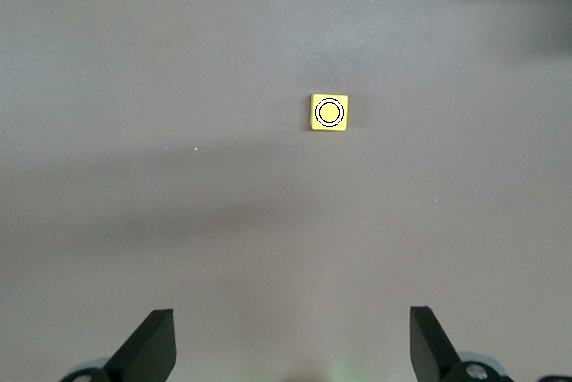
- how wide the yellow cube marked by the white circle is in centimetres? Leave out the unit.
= 5.5
